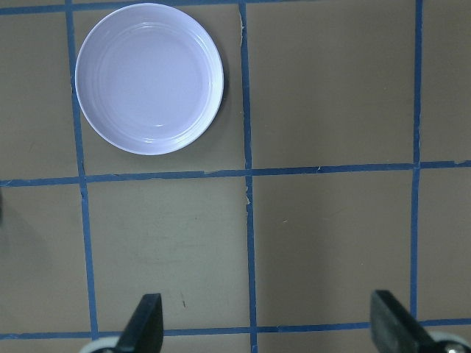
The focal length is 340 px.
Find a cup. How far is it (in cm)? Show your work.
Pixel: (149, 78)
Edge pixels: (95, 25), (202, 133)
Span in pixels = √((202 - 95)² + (133 - 25)²) = 152 px
Physical span ≈ 20.2 cm
Distance = focal length · physical span / span in pixels = 340 · 20.2 / 152 = 45.2 cm
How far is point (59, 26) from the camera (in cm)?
48.0
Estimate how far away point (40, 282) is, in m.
0.517
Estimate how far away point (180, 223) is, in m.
0.504
